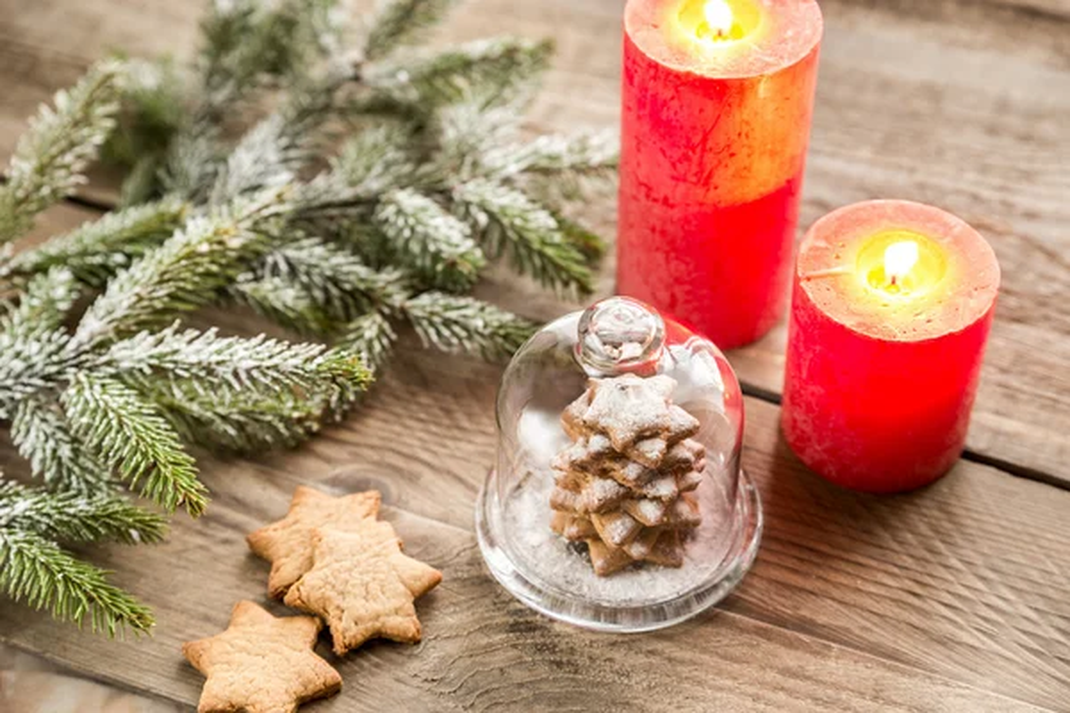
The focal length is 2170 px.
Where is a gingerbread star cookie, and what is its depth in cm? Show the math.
Position in the image: (362, 585)
Endpoints: (311, 569), (414, 599)
Size in pixels = √((414 − 311)² + (599 − 569)²) = 107 px
Real size ≈ 3.8 cm
Distance from the camera = focal length × real size ÷ size in pixels = 2170 × 3.8 ÷ 107 = 77.1 cm
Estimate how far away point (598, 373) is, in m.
0.765
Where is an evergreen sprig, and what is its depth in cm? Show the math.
Position in the image: (134, 441)
Endpoints: (74, 380), (204, 508)
Size in pixels = √((204 − 74)² + (508 − 380)²) = 182 px
Real size ≈ 6.4 cm
Distance from the camera = focal length × real size ÷ size in pixels = 2170 × 6.4 ÷ 182 = 76.3 cm
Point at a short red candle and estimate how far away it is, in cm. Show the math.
Position in the image: (885, 344)
Endpoints: (864, 487), (906, 202)
Size in pixels = √((906 − 864)² + (487 − 202)²) = 288 px
Real size ≈ 10.2 cm
Distance from the camera = focal length × real size ÷ size in pixels = 2170 × 10.2 ÷ 288 = 76.9 cm
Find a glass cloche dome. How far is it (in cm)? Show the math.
Position in the image: (619, 473)
Endpoints: (616, 298), (619, 630)
Size in pixels = √((619 − 616)² + (630 − 298)²) = 332 px
Real size ≈ 11.7 cm
Distance from the camera = focal length × real size ÷ size in pixels = 2170 × 11.7 ÷ 332 = 76.5 cm
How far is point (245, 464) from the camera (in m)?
0.820
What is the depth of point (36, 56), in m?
0.982
